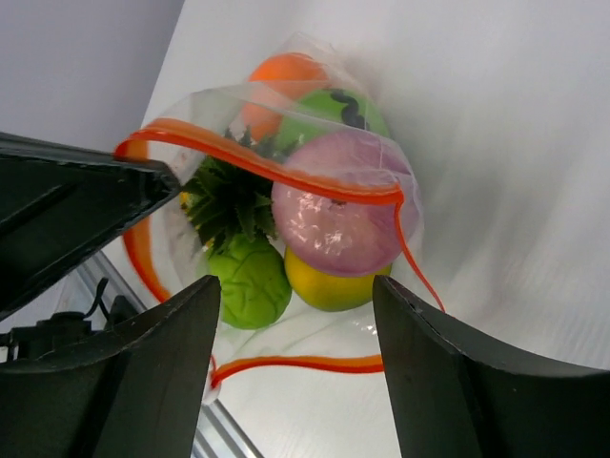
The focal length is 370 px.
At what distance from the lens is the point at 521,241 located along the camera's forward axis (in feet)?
0.768

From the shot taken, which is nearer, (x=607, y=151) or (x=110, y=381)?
(x=110, y=381)

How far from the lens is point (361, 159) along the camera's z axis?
7.09 inches

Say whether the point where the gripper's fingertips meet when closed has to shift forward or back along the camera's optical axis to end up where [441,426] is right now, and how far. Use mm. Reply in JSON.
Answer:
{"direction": "back", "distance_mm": 69}

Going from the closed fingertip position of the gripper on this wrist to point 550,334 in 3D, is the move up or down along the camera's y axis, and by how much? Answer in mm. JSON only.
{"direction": "down", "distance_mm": 40}

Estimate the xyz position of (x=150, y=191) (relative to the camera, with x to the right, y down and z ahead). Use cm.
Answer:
(-5.6, -1.5, 13.6)

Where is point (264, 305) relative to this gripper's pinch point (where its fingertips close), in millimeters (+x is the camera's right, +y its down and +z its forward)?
(-21, 25, 81)

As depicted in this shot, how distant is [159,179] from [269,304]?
0.120 meters

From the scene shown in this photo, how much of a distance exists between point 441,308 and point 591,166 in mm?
124

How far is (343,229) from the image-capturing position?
0.180m

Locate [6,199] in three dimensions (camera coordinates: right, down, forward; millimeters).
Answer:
(-98, -11, 121)

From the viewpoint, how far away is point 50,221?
0.417 feet

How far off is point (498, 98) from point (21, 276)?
286 mm

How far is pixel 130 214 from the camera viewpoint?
13.6cm

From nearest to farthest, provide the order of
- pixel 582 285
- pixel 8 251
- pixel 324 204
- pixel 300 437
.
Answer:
pixel 8 251
pixel 324 204
pixel 582 285
pixel 300 437

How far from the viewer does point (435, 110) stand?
285mm

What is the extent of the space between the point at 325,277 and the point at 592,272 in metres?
0.151

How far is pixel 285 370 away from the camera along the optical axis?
338 mm

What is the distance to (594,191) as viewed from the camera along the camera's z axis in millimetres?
214

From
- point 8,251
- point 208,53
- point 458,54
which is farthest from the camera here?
point 208,53

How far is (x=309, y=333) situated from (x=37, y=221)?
0.242 m

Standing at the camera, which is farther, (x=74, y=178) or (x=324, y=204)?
(x=324, y=204)

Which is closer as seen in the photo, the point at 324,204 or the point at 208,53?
the point at 324,204

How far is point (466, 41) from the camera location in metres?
0.276

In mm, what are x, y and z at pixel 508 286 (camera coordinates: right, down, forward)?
(129, 34, 235)

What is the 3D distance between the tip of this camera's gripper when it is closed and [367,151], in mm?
78

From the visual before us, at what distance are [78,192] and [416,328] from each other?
0.118 metres
